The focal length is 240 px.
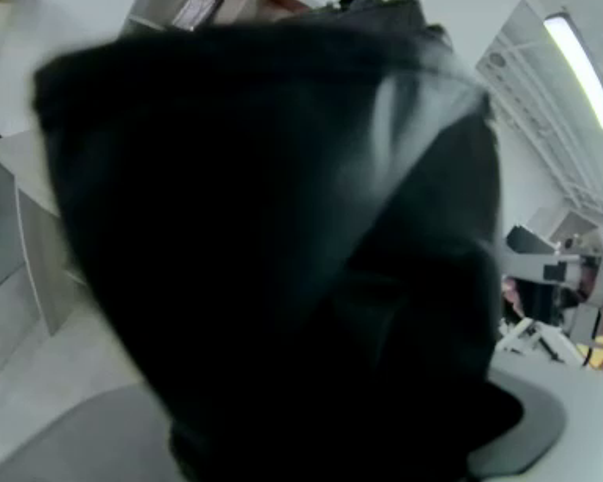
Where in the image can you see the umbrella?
(270,288)

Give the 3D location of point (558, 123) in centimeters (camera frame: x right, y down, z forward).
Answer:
(332.6, -161.4, 177.7)

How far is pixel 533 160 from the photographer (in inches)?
117.72

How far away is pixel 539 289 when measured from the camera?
0.197 metres

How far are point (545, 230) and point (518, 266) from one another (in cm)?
619.4

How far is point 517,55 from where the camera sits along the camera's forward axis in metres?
1.401

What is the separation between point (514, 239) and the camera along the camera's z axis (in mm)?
2033

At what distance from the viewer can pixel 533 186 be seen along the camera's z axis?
125.99 inches

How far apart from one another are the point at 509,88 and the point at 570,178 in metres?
2.302

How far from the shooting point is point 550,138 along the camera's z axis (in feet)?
7.326

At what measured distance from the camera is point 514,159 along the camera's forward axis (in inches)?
119.36

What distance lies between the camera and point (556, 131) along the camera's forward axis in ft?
6.153

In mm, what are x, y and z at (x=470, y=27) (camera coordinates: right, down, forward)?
(513, -718, 478)
